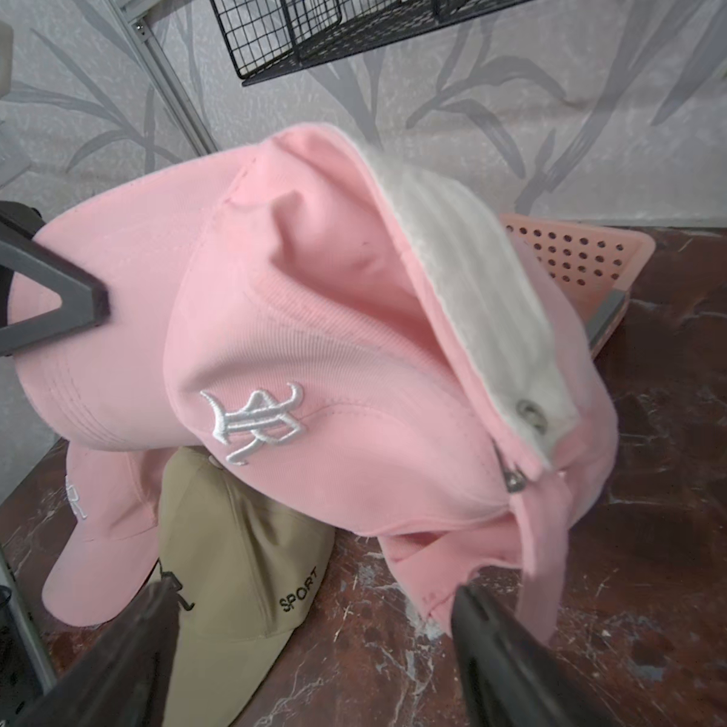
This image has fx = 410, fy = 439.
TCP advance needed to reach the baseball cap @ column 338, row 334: 1.9 in
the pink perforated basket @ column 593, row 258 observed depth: 15.4 in
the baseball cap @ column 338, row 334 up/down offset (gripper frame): up 1.7 in
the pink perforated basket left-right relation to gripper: right
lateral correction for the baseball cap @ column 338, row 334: right 0.3 in
